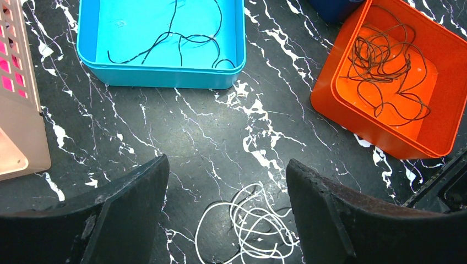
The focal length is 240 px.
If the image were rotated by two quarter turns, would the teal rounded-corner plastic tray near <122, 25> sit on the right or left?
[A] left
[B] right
B
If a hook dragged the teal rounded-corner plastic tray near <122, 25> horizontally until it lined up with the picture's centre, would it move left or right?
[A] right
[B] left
A
